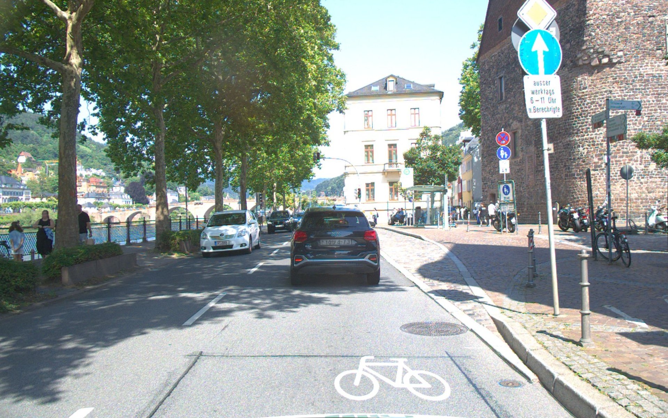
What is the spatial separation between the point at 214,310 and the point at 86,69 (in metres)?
13.0

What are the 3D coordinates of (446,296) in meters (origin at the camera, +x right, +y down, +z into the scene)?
(1.77, 1.43, 9.25)

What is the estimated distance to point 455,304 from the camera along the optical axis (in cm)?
862

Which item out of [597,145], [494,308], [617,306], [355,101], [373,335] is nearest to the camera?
[373,335]

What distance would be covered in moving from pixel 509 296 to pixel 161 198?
17.4 metres

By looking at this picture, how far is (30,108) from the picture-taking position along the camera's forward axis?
68.6 ft

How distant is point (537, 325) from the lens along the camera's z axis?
20.7ft

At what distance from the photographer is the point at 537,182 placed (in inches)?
1622

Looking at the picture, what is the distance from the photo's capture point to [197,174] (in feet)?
144

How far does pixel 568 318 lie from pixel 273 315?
386cm

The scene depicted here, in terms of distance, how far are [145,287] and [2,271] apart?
301cm

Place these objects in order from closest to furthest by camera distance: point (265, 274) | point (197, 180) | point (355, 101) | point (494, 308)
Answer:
point (494, 308) → point (265, 274) → point (197, 180) → point (355, 101)

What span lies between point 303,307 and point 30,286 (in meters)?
5.77

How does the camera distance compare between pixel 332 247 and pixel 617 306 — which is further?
pixel 332 247

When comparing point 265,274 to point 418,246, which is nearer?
point 265,274

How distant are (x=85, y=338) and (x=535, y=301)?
620 cm

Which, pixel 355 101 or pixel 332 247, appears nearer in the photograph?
pixel 332 247

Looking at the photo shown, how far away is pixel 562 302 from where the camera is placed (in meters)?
7.89

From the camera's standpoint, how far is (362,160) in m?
65.0

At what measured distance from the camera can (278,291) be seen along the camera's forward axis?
10.5 metres

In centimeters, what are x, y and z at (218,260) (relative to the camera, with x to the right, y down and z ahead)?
(-395, 170, 1838)

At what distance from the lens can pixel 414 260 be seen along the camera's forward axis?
49.4 feet

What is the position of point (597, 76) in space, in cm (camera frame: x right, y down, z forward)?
(1615, -770, 3518)
